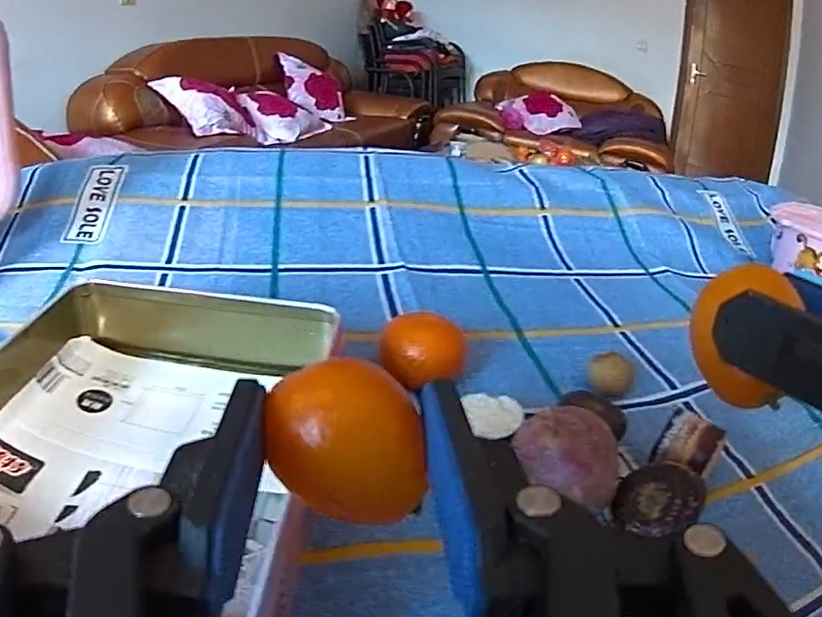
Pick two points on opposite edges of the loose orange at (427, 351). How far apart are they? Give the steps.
Actual size ≈ 4.7 cm
Endpoints: (377, 351), (467, 351)
Size in the image = 467 - 377 = 90 px
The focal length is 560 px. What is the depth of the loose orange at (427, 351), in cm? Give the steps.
Distance from the camera = focal length × actual size / size in the image = 560 × 4.7 / 90 = 29.2 cm
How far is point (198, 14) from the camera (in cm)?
291.1
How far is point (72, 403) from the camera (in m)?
0.252
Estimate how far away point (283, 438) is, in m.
0.108
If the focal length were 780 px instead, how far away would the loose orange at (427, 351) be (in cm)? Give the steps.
Distance from the camera = focal length × actual size / size in the image = 780 × 4.7 / 90 = 40.7 cm
